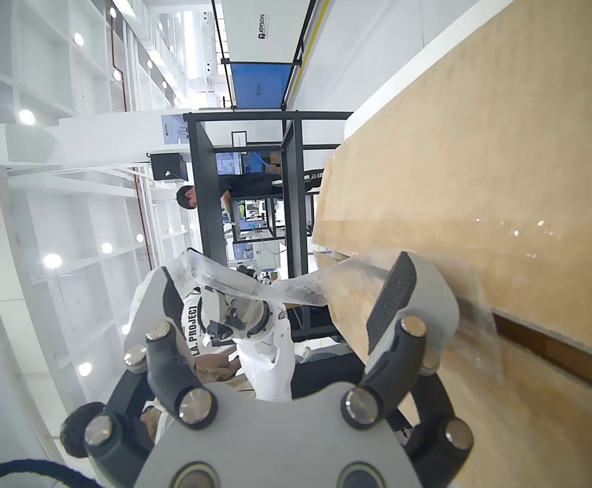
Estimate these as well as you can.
What depth would a depth sensor at the camera report for the point at (x=360, y=216)?
=> Around 207 mm
What depth would a depth sensor at the camera report for the point at (x=408, y=314)?
=> Around 78 mm
What depth would a depth sensor at the camera report for the point at (x=416, y=65)?
=> Around 324 mm
What depth would a depth sensor at the camera report for the point at (x=479, y=167)?
=> Around 94 mm
What depth would a depth sensor at the camera report for the point at (x=462, y=328)?
=> Around 106 mm
What depth would a depth sensor at the camera report for the point at (x=480, y=399)?
=> Around 104 mm
